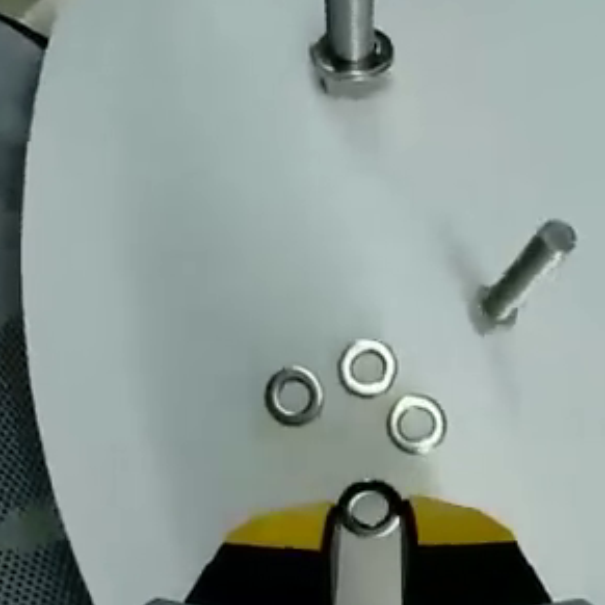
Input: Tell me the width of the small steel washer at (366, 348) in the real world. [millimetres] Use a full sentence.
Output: The width across the small steel washer at (366, 348) works out to 19 mm.
